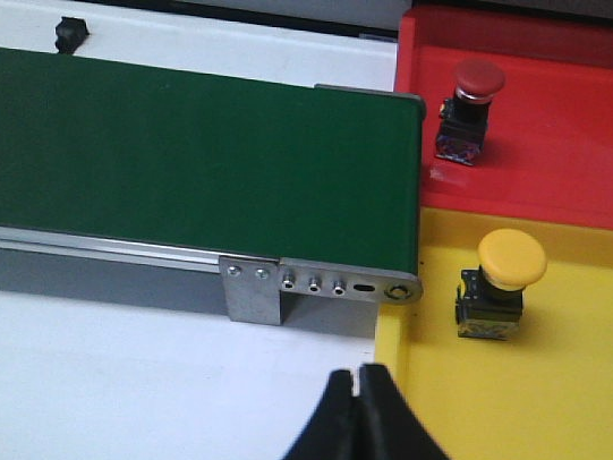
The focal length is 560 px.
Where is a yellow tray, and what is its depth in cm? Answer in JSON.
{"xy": [581, 419], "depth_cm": 33.5}
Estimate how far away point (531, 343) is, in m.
0.364
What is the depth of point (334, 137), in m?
0.365
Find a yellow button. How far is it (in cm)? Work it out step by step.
Location: (511, 255)
Opposite edges: (482, 269), (540, 246)
Apparent size = √((540 − 482)² + (269 − 246)²) = 62 px
Actual size ≈ 3.6 cm
Depth = focal length × actual size ÷ apparent size = 560 × 3.6 ÷ 62 = 32.5 cm
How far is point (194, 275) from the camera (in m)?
0.378
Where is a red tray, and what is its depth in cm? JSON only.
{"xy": [602, 141], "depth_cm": 48.5}
